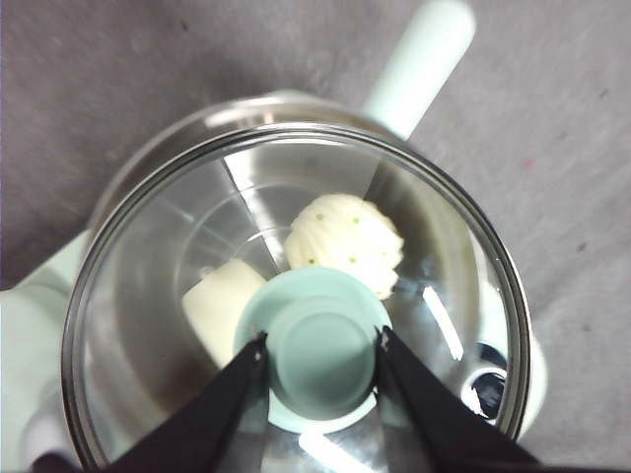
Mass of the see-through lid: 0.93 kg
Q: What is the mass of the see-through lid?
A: The see-through lid has a mass of 0.93 kg.
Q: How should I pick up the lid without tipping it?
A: Grip the round knob in the middle firmly and lift straight up, keeping the lid level.
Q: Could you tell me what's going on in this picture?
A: A gripper is at the pale green knob of a clear lid with a metal rim, with two pale food-like items visible through it and a mint-green handle sticking out beyond, all above a grey surface.
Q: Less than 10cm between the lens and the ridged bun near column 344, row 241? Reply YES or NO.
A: NO.
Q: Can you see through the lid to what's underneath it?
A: Yes, the lid is clear enough to see through.
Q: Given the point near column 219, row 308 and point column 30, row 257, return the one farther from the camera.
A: Point column 30, row 257.
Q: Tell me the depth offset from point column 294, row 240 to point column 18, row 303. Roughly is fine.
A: ~3cm.
